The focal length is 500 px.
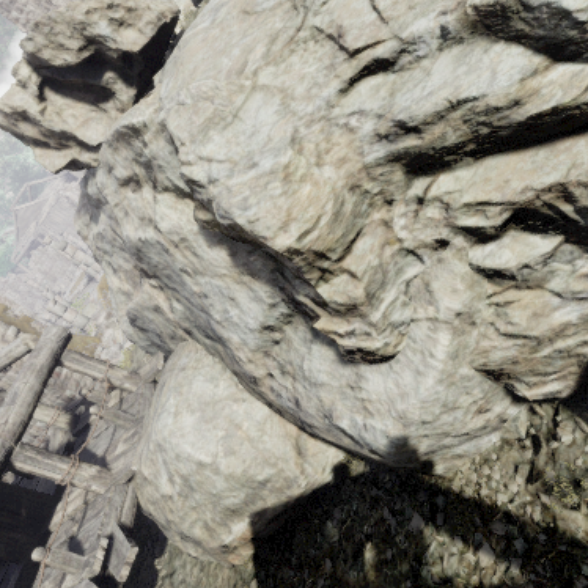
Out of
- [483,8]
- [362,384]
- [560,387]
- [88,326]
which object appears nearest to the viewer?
[483,8]

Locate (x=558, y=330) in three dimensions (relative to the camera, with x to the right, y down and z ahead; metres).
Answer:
(2.47, 0.30, 5.02)

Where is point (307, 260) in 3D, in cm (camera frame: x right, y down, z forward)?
(12, -37, 512)

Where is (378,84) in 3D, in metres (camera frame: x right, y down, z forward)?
(0.82, -2.05, 4.68)

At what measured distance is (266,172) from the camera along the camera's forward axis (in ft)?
16.1

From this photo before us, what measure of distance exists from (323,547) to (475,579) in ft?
7.92

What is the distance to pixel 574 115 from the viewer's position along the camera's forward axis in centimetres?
403

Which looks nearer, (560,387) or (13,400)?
(560,387)

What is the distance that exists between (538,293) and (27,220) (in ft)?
193

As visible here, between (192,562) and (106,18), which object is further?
(192,562)

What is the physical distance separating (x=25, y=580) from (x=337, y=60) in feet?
35.1

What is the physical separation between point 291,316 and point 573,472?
11.0 ft

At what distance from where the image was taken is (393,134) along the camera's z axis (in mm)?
4568

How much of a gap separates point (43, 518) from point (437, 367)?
30.6ft

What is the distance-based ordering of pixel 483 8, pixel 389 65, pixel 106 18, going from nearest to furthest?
pixel 483 8, pixel 389 65, pixel 106 18

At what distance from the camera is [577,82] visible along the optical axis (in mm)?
3854

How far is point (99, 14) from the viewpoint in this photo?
6471 millimetres

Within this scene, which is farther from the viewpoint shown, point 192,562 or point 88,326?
point 88,326

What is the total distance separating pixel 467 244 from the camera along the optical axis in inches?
199

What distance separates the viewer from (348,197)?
5.01 meters

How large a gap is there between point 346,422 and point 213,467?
2580 millimetres

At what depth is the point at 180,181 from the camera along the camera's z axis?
661 centimetres

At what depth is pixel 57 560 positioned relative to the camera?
8491 mm
